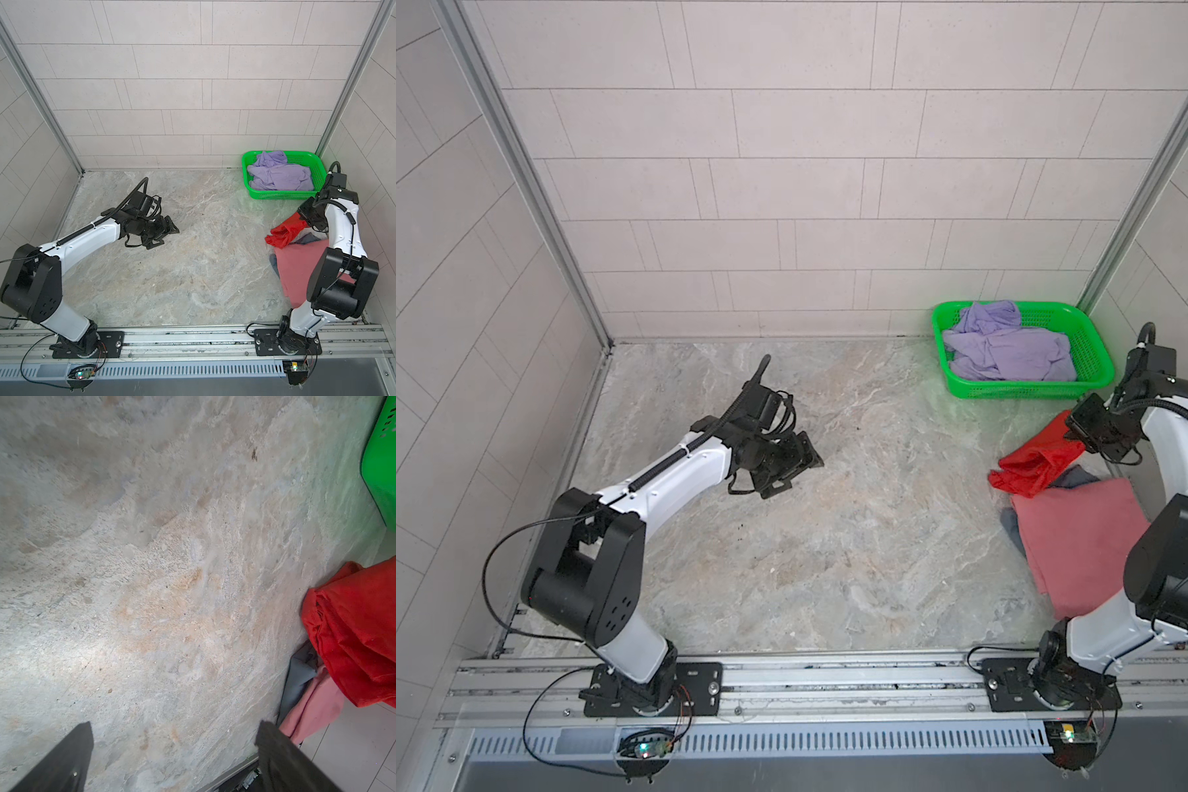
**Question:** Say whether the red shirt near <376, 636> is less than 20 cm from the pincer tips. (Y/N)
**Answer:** N

